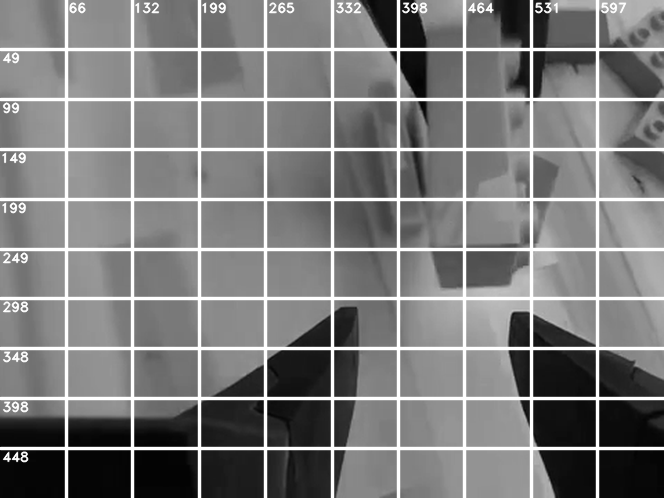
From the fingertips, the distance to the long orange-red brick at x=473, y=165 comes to 4.0cm.
